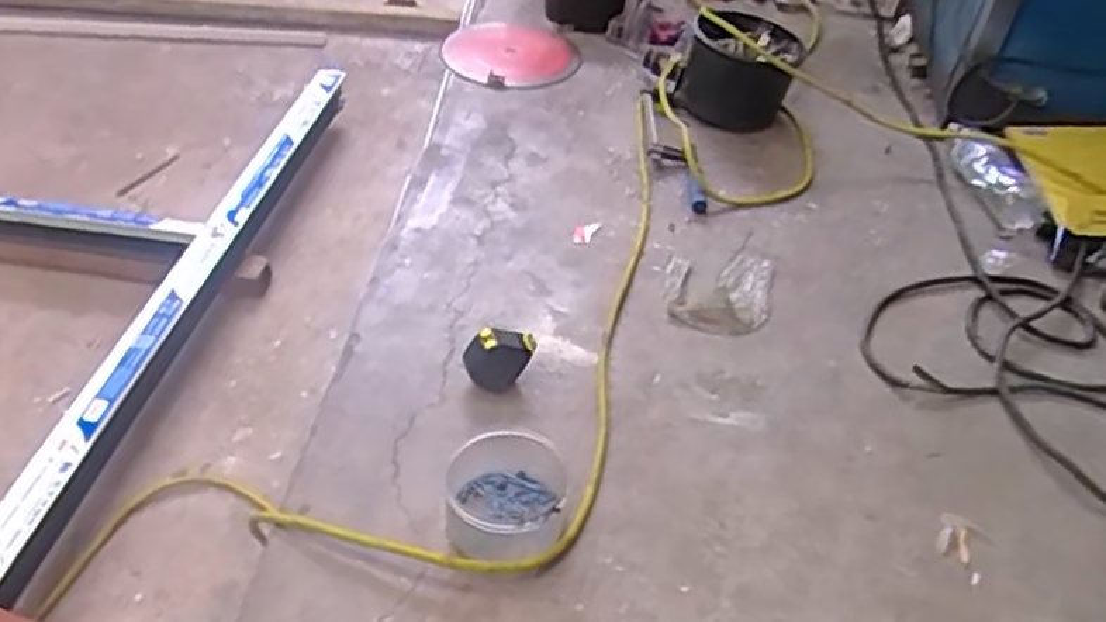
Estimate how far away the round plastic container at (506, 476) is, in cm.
83.3
